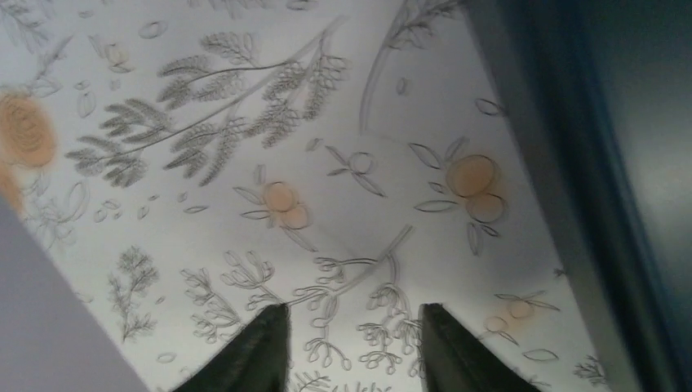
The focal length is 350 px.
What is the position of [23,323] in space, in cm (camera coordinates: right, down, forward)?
(-15.2, 6.0, 16.4)

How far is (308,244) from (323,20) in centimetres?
6.6

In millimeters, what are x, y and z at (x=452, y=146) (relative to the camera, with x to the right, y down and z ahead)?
(27, -13, 93)

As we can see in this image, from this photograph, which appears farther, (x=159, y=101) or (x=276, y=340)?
(x=159, y=101)

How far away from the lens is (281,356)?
0.295ft

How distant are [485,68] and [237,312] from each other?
0.383 ft

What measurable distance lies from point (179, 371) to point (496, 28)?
17.7 cm

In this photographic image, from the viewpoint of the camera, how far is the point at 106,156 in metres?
0.124

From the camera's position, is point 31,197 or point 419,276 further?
point 31,197

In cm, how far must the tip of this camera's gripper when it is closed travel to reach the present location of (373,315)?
2.4

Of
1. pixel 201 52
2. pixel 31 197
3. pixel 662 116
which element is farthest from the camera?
pixel 31 197

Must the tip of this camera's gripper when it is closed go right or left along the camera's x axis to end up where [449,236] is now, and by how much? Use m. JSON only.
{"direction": "right", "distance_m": 0.027}

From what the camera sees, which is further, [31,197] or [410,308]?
[31,197]

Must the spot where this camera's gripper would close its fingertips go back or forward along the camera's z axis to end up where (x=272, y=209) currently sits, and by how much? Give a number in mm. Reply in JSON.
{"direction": "forward", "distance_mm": 18}

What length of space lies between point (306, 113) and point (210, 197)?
0.046 metres

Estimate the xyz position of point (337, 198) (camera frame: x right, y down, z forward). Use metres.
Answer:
(-0.003, 0.001, 0.107)

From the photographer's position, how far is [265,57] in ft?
0.319

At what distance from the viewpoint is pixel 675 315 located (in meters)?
0.088

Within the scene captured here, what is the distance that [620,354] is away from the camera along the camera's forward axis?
9.9 cm

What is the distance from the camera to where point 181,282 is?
0.136 m

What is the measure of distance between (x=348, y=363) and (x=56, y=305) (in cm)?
13.9

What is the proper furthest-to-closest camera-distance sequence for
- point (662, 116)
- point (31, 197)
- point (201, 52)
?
point (31, 197) → point (201, 52) → point (662, 116)

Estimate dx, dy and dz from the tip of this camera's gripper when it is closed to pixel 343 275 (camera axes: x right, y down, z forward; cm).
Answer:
(-0.3, -0.8, 2.0)

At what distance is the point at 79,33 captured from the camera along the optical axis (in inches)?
4.32

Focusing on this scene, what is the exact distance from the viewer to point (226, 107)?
0.106 metres

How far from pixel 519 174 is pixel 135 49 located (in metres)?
0.117

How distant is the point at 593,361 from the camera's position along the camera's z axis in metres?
0.103
